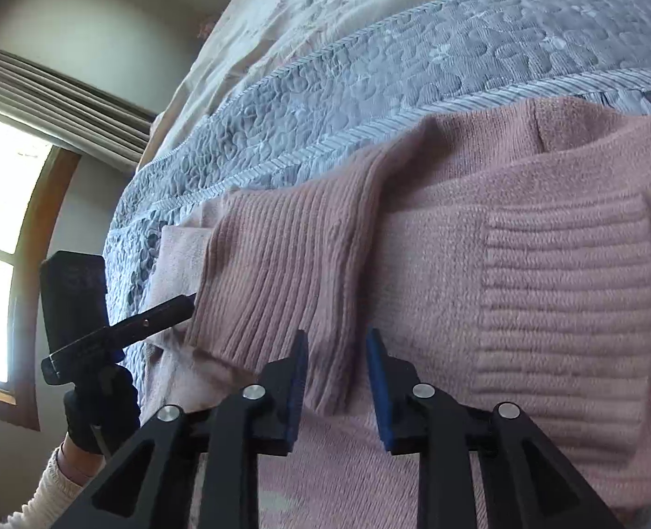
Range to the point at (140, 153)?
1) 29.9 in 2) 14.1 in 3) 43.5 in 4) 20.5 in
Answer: 3)
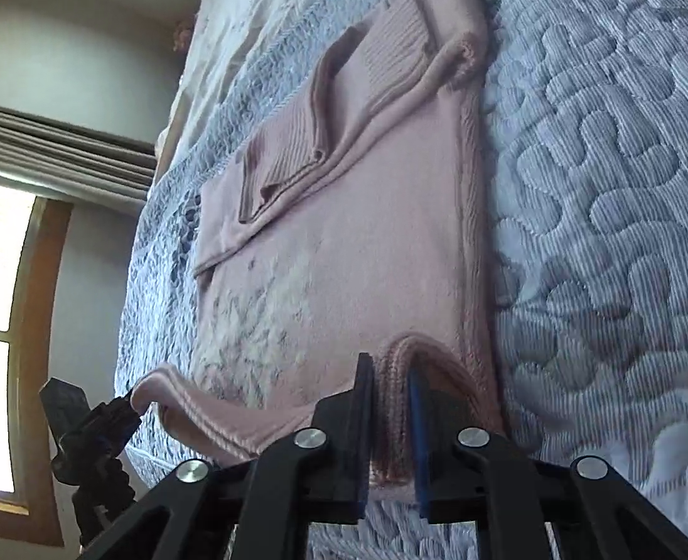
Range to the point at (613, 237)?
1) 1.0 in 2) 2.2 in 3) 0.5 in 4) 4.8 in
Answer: 4)
